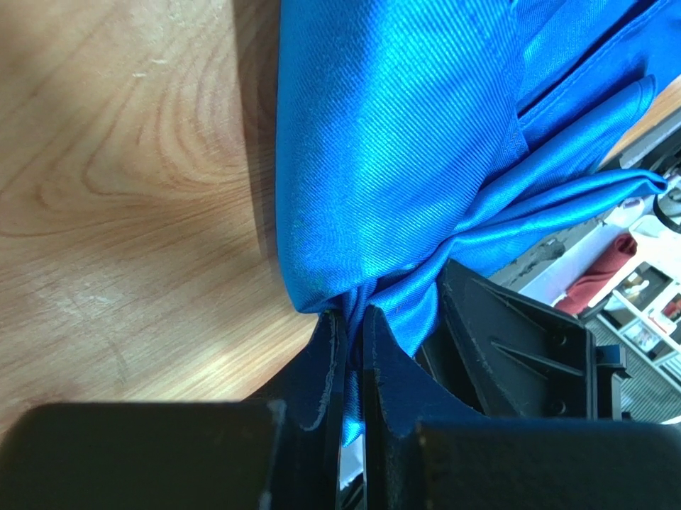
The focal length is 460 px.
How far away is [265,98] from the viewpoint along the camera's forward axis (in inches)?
3.27

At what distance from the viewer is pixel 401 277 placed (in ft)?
0.51

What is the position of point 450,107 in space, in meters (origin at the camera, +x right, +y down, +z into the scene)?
(0.025, -0.034, 0.104)

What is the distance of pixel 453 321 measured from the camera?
6.82 inches

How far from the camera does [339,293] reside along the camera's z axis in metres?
0.13

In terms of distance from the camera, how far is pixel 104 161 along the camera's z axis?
0.236 feet

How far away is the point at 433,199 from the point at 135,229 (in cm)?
7.8

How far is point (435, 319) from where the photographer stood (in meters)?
0.18

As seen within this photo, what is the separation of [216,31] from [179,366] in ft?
0.31

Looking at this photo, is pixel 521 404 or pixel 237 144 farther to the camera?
pixel 521 404

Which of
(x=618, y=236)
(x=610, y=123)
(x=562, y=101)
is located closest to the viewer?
(x=562, y=101)

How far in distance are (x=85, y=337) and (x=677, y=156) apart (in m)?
0.51

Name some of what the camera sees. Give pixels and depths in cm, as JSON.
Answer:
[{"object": "napkin", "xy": [399, 149], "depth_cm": 10.4}]

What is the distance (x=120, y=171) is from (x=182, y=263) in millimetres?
30

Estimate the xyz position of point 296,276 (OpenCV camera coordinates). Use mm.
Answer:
(-12, 6, 124)

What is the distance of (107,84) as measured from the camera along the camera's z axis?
0.06m

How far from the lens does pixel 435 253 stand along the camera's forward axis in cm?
16.2

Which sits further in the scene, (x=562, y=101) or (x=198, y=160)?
(x=562, y=101)
